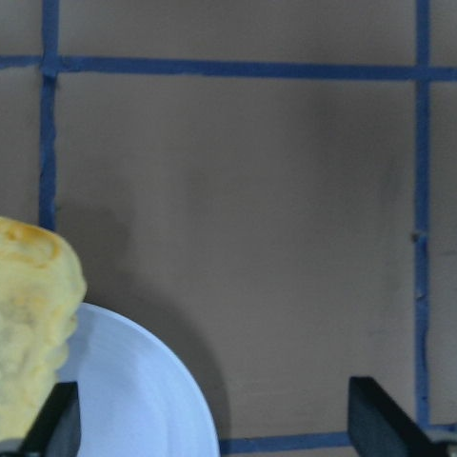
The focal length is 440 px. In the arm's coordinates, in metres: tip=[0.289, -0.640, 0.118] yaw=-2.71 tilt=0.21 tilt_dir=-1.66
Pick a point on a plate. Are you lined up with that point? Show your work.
Plate: pixel (143, 402)
Spot straight below the gripper: (178, 334)
Offset right in the image: about -0.022 m
Offset up in the image: about -0.041 m
Image right, in the arm's axes = (cos(yaw), sin(yaw)) = (cos(-2.71), sin(-2.71)) = (-0.908, -0.418)
Image up, in the arm's axes = (-sin(yaw), cos(yaw)) = (0.418, -0.908)
Move = offset right * image right + offset up * image up = -0.022 * (-0.908, -0.418) + (-0.041) * (0.418, -0.908) = (0.003, 0.046) m
New position = tip + move = (0.289, -0.640) + (0.003, 0.046) = (0.292, -0.594) m
Length of the move = sqrt(0.003^2 + 0.046^2) = 0.046 m
Lined up (within 0.02 m)? 0.046 >= 0.02, so no
